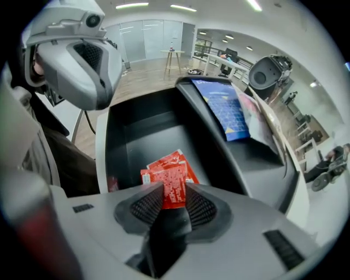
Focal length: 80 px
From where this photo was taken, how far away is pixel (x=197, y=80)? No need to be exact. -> 121 millimetres.
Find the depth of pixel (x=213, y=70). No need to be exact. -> 2615 millimetres.
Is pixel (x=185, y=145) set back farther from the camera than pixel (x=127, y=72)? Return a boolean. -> False
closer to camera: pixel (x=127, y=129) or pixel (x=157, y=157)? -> Pixel (x=157, y=157).
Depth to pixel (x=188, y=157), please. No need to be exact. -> 132 millimetres.
